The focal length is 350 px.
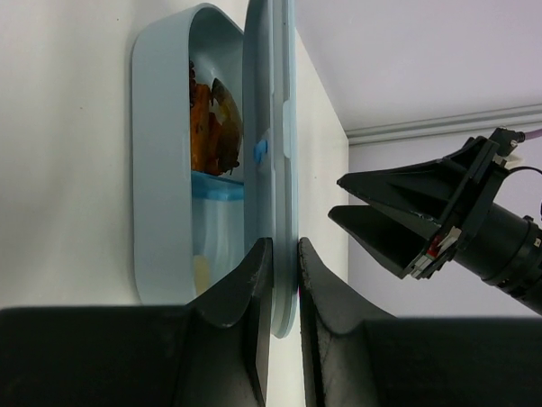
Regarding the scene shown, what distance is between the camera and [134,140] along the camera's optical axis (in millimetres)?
191

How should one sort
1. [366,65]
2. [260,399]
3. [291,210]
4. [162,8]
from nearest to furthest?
[260,399], [291,210], [162,8], [366,65]

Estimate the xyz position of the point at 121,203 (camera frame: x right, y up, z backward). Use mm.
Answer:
(-79, 0, -187)

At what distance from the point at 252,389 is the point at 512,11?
562mm

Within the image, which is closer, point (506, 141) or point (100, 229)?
point (100, 229)

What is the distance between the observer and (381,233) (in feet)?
1.00

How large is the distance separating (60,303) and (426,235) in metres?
0.23

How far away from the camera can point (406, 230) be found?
30.7 cm

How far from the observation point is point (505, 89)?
58.5 centimetres

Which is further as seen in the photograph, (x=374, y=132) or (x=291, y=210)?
(x=374, y=132)

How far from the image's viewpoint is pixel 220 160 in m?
0.24

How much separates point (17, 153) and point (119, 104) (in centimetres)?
6.2

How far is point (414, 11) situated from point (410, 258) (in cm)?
34.9

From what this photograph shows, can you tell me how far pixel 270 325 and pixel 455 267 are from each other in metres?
0.62

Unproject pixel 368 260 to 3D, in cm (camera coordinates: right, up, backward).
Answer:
(19.5, -11.4, -69.9)

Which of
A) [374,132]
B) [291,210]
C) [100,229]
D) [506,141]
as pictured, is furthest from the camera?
[374,132]

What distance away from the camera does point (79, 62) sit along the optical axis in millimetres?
169

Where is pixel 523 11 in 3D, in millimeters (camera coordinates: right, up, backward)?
(325, 248, -438)

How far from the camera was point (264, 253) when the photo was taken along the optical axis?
0.12 meters

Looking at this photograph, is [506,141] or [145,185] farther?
[506,141]

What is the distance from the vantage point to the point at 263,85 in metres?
0.15

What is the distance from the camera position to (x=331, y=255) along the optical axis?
22.36 inches

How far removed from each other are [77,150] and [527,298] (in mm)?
310
